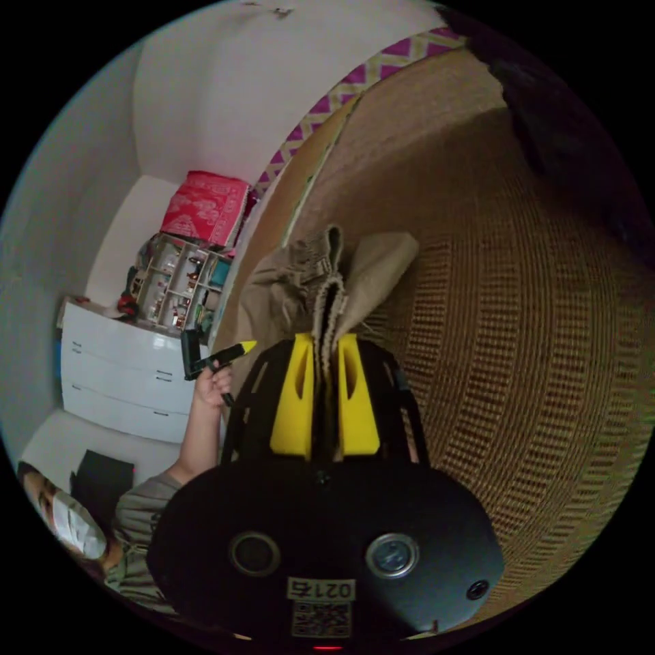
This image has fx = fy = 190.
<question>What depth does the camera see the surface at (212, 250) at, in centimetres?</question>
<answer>I'd say 215.4 centimetres.</answer>
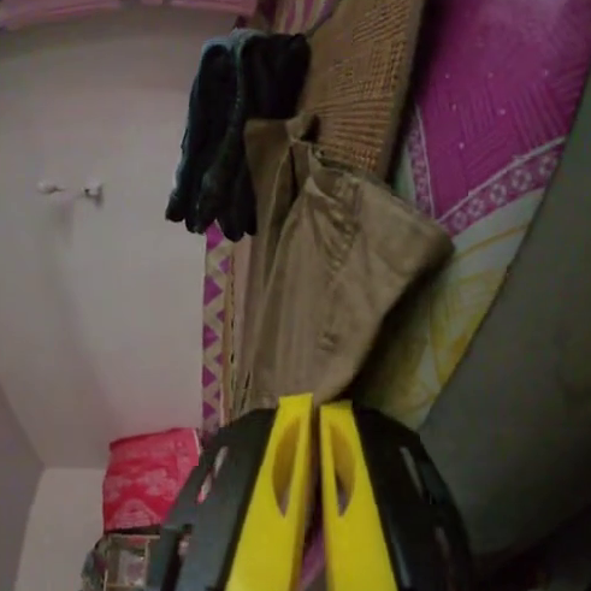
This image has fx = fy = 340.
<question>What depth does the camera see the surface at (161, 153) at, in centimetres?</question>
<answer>I'd say 187.3 centimetres.</answer>
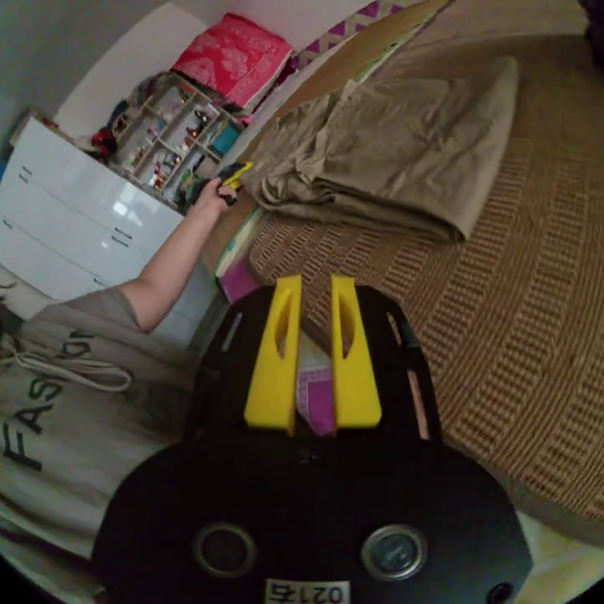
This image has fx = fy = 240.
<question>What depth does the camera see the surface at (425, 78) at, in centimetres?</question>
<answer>I'd say 31.2 centimetres.</answer>
